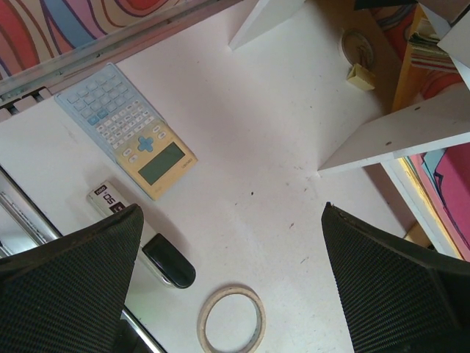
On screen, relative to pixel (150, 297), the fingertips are higher.
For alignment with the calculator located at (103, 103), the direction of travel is left.
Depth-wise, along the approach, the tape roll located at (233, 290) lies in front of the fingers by 5 cm.
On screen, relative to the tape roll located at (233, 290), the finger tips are higher.
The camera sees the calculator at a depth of 34 cm.
